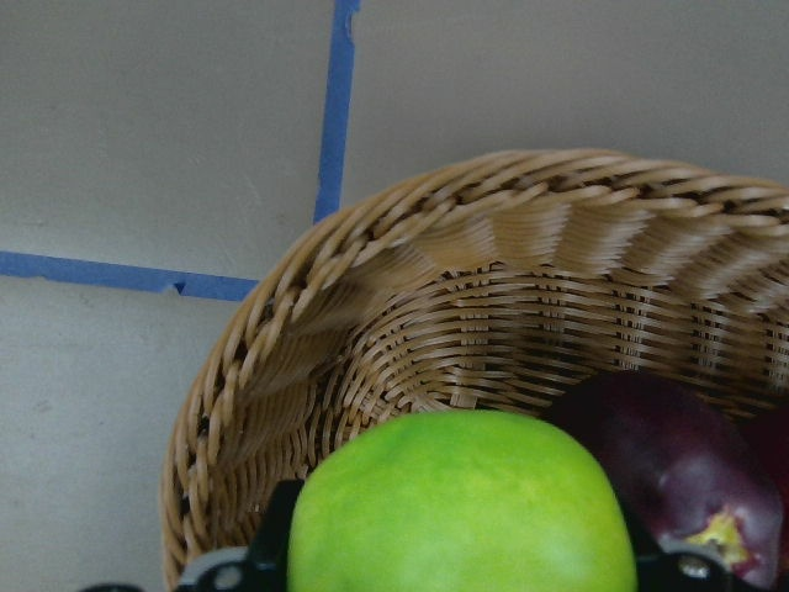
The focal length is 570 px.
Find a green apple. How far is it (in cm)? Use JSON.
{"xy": [462, 506], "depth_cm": 12.5}
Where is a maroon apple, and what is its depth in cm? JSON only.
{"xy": [672, 463], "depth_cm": 17.2}
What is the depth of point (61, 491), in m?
0.25
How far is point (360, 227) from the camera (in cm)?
17.1
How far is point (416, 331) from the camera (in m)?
0.23
